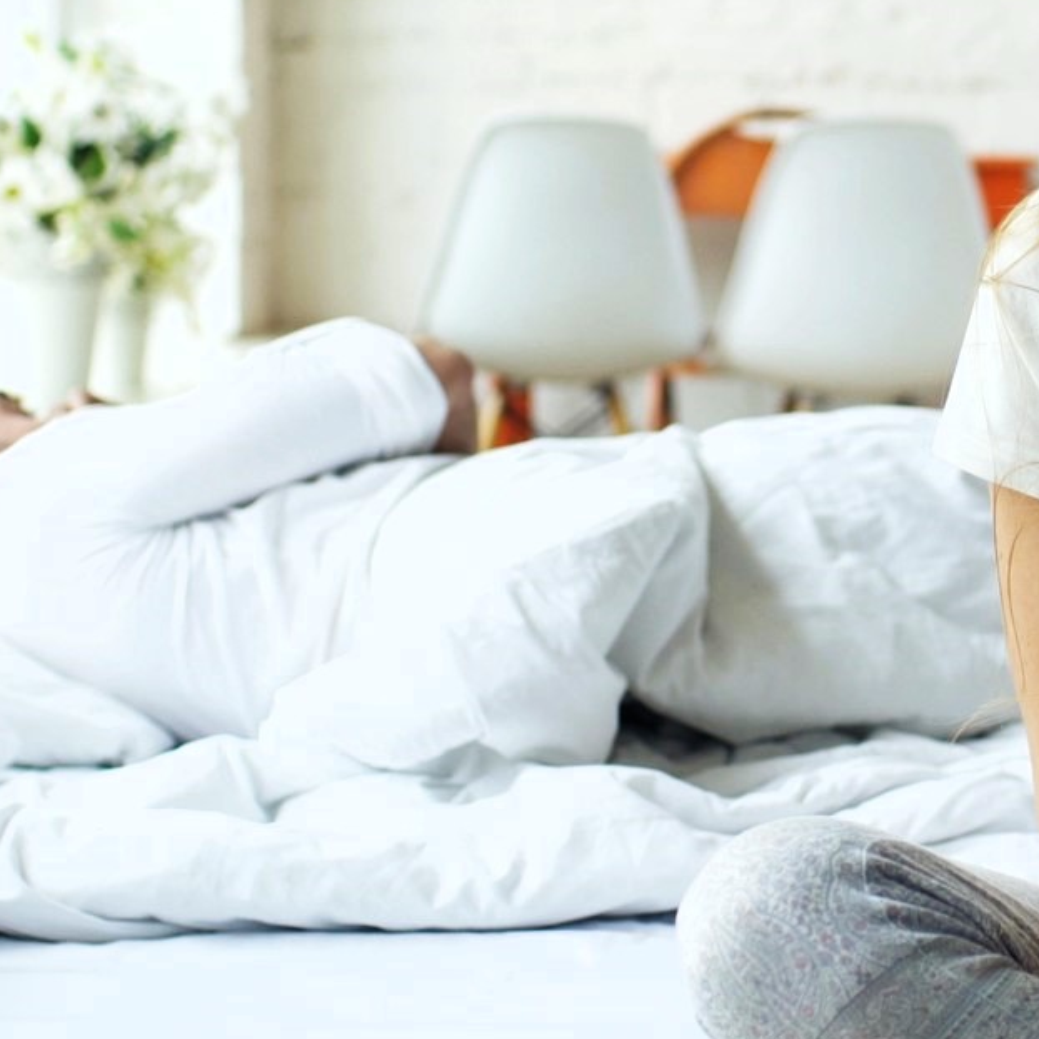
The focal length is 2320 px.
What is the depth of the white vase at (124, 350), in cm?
304.3
